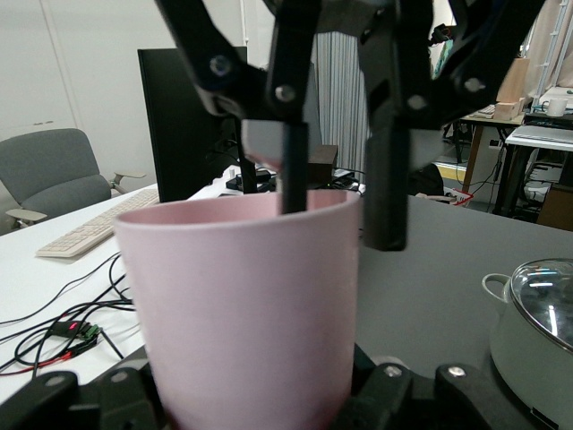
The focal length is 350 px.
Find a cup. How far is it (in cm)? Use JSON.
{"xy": [243, 287], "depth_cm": 9.4}
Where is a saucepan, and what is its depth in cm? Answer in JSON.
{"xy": [532, 335], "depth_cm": 43.3}
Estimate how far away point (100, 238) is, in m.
0.925
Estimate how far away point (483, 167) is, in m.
2.562
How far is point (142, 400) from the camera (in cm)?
10.8
